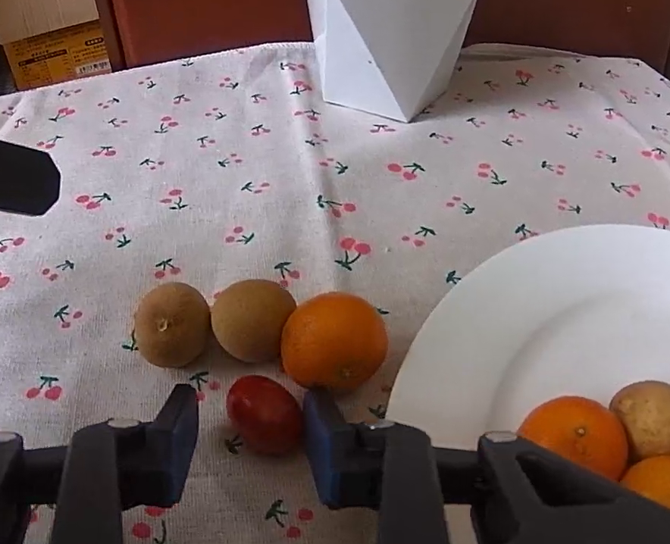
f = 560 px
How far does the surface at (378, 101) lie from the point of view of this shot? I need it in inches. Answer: 11.8
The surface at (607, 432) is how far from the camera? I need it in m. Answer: 0.131
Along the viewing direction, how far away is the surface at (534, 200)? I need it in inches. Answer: 9.9
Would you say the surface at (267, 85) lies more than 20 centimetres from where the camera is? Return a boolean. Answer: true
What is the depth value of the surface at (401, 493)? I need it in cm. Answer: 7.5
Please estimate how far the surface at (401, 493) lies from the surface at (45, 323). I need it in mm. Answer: 168
